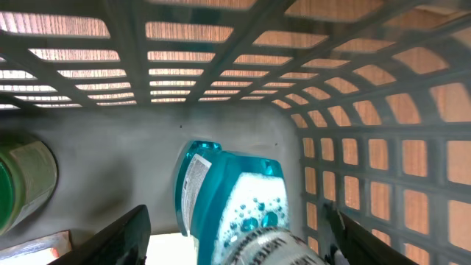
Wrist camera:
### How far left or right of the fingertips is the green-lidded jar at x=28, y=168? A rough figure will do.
Left 12 centimeters.

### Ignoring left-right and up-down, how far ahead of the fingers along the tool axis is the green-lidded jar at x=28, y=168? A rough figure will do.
Roughly 4 centimeters.

